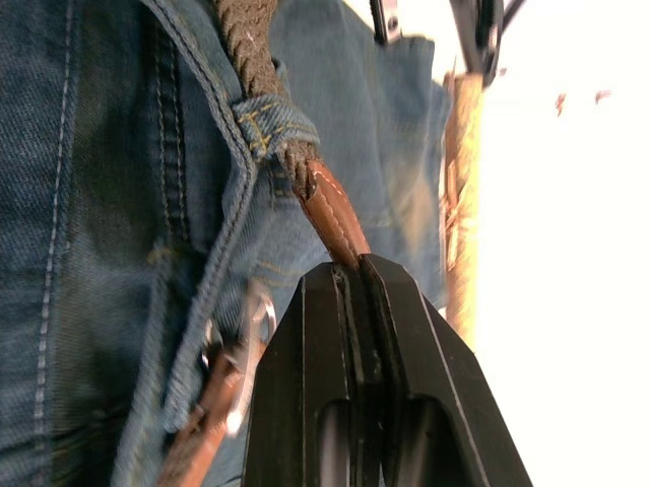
Prompt: Please report the distance between the lens and the surface at (x=230, y=80). Reply in plain English.
Response: Seen from the camera, the surface at (x=230, y=80) lies at a depth of 88mm.

Prompt: So how far away from us is the surface at (x=588, y=262) in this picture? Reply in plain English.
Response: From the viewpoint of this photo, the surface at (x=588, y=262) is 651mm away.

Prompt: Not the pixel distance, the real one: how far is the surface at (x=541, y=337) from the surface at (x=455, y=212)? Reply in plain English.
Response: Straight-line distance, the surface at (x=541, y=337) to the surface at (x=455, y=212): 268mm.

